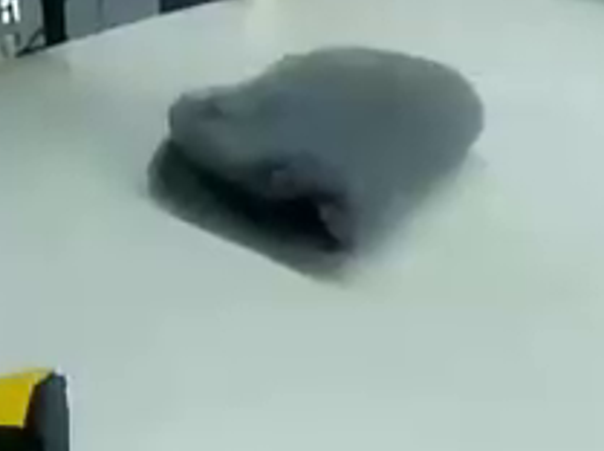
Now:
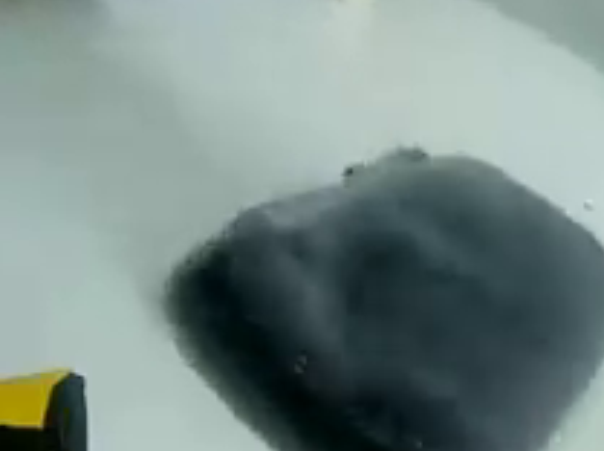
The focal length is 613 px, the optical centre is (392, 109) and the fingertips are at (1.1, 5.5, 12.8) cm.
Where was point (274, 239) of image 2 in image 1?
[196, 107]
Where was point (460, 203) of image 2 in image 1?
[331, 67]
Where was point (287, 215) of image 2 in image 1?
[203, 94]
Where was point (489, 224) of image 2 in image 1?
[354, 72]
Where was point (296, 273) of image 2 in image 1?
[215, 124]
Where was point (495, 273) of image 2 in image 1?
[358, 94]
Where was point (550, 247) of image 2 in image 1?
[403, 71]
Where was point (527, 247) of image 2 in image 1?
[385, 75]
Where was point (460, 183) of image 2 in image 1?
[332, 58]
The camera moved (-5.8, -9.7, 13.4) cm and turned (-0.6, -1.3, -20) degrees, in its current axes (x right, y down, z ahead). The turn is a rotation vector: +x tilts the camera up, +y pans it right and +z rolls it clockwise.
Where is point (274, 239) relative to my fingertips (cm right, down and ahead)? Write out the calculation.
In image 1: (196, 107)
Lens distortion: small
Without the rotation = (196, 107) rotated by (0.6, 1.3, 20) degrees = (224, 37)
Parallax in y = 37 - 239 = -202 px
Pixels from centre = 37 - 109 = -72 px
Depth = (focal length * move down - pixels from centre * move ahead) / parallax = (613 * (-9.7) - (-72) * 13.4) / (-202) = (-5946.1 - (-964.8)) / (-202) = -4981.3 / (-202) = 24.7 cm
Right of the camera ~ -4.9 cm
Down from the camera ~ 5.4 cm
Offset = (right, down, depth) - fingertips = (-4.9, 5.4, 24.7) - (1.1, 5.5, 12.8) = (-6.0, -0.1, 11.9) cm
If I closed now, would that point be between the fingertips? no
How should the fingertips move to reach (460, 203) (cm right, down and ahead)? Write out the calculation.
In image 1: (331, 67)
Lens distortion: small
Without the rotation = (331, 67) rotated by (0.6, 1.3, 20) degrees = (364, 45)
Parallax in y = 45 - 203 = -158 px
Pixels from centre = 45 - 109 = -64 px
Depth = (focal length * move down - pixels from centre * move ahead) / parallax = (613 * (-9.7) - (-64) * 13.4) / (-158) = (-5946.1 - (-857.6)) / (-158) = -5088.5 / (-158) = 32.2 cm
Right of the camera = (x - centre x) * depth / focal length = (460 - 392) * 32.2 / 613 = 3.6 cm
Down from the camera = (y - centre y) * depth / focal length = (203 - 109) * 32.2 / 613 = 4.9 cm
Offset = (right, down, depth) - fingertips = (3.6, 4.9, 32.2) - (1.1, 5.5, 12.8) = (2.5, -0.6, 19.4) cm
If I closed now, would that point be between the fingertips? no
